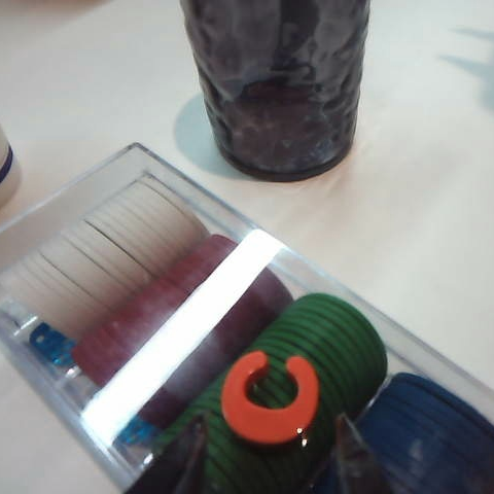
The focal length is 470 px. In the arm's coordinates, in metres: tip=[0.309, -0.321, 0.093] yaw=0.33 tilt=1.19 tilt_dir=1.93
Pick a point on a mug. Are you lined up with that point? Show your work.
Mug: pixel (276, 82)
Going straight down, the gripper lands at: (280, 458)
Error right in the picture ≈ -0.008 m
Error up in the picture ≈ 0.132 m
Picture right, in the arm's axes = (cos(yaw), sin(yaw)) = (cos(0.33), sin(0.33)) = (0.946, 0.324)
Picture up, in the arm's axes = (-sin(yaw), cos(yaw)) = (-0.324, 0.946)
Move = error right · picture right + error up · picture up = -0.008 · (0.946, 0.324) + 0.132 · (-0.324, 0.946) = (-0.050, 0.122) m
Target = tip + move = (0.309, -0.321) + (-0.050, 0.122) = (0.259, -0.199) m
Distance to move = √((-0.050)² + 0.122²) = 0.132 m
Lined up (within 0.02 m)? 0.132 ≥ 0.02, so no
